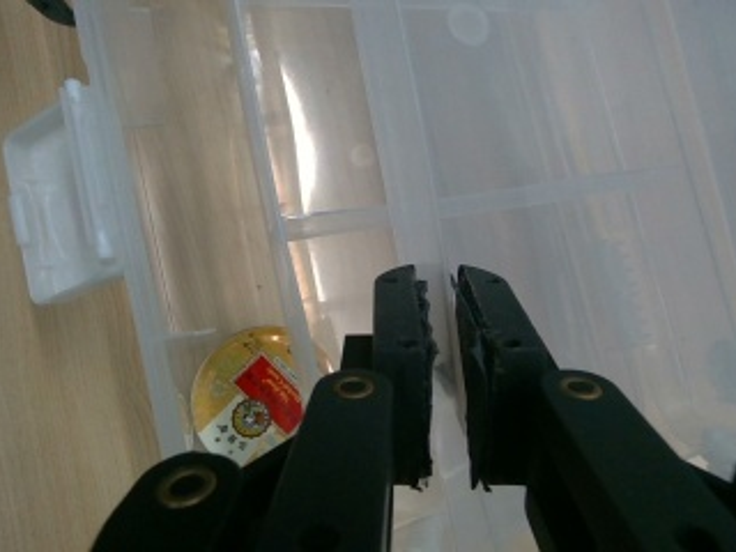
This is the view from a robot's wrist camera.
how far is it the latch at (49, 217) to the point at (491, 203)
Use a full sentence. Measured in 3D, the distance from the latch at (49, 217) to the point at (491, 203) is 16.8 centimeters.
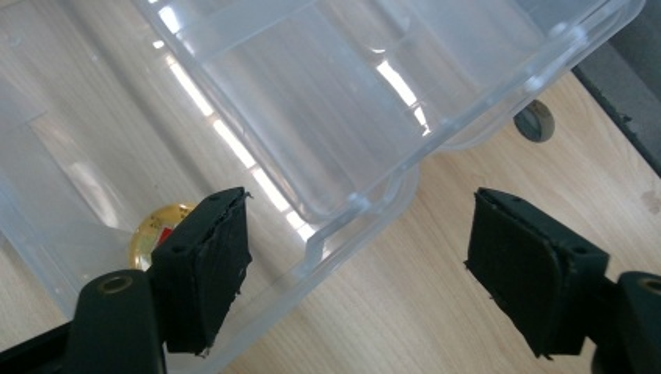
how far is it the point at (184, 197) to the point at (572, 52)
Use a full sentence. Measured in 3D, the distance from the point at (184, 197) to the point at (572, 52) is 43.4 centimeters.
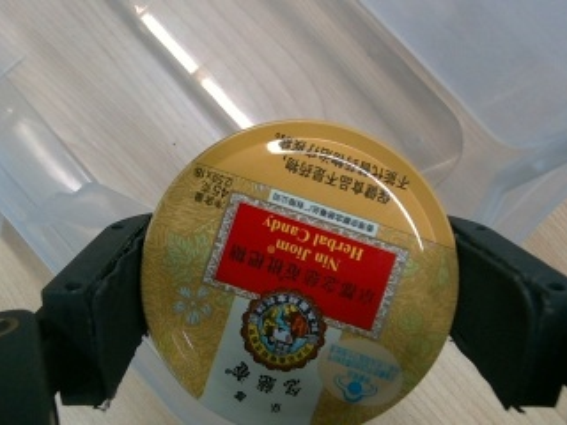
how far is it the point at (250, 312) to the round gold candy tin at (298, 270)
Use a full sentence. Measured in 3D, the distance from the point at (250, 312) to the round gold candy tin at (298, 270) is 1.3 centimeters.
